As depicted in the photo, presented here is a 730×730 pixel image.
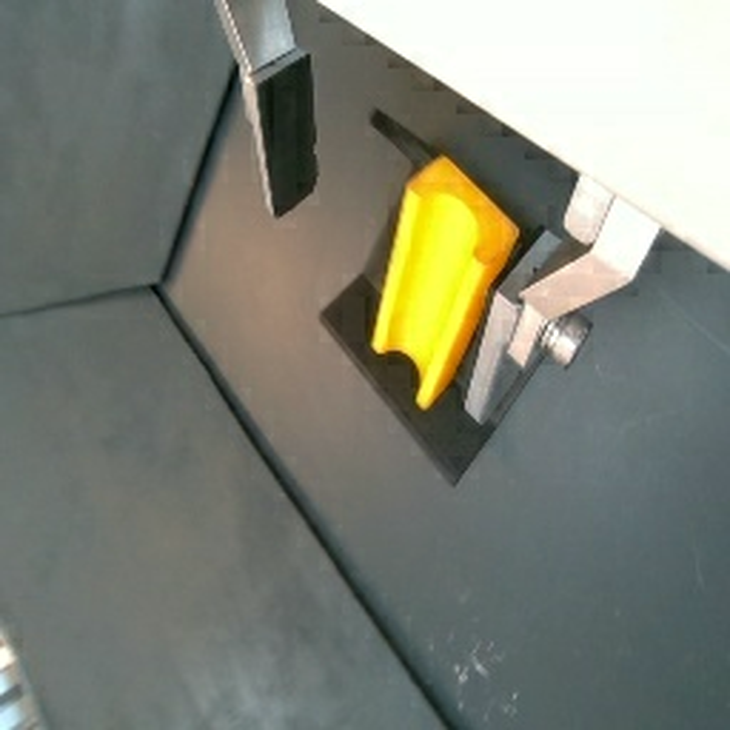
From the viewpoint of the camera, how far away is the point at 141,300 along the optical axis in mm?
425

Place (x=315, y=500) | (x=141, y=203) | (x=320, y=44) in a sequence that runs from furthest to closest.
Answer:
(x=141, y=203) > (x=315, y=500) > (x=320, y=44)

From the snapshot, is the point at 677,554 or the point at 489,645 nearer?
the point at 677,554

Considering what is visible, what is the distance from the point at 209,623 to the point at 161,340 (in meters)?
0.19

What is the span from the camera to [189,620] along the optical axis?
331 millimetres

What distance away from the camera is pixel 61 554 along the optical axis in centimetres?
34.5

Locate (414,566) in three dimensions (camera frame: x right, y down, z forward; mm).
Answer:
(42, 109, 321)

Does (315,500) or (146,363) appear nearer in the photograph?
(315,500)

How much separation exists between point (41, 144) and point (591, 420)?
0.44 m

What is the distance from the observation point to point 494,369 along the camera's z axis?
11.8 cm

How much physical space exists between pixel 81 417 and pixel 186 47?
247 millimetres

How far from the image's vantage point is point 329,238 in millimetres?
330

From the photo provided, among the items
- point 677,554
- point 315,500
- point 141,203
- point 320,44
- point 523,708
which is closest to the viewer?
point 677,554

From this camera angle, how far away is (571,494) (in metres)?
0.26

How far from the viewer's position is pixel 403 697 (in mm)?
314

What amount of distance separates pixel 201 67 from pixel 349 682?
0.37m

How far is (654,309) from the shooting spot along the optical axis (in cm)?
23.4

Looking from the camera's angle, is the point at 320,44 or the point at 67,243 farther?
the point at 67,243

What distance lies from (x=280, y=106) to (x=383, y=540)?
253 millimetres

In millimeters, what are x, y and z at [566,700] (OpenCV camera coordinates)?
(131, 158, 276)

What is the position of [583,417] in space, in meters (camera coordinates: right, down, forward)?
(0.131, 0.023, 0.257)

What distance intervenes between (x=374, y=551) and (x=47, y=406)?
11.78 inches

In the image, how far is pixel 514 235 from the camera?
0.20 metres
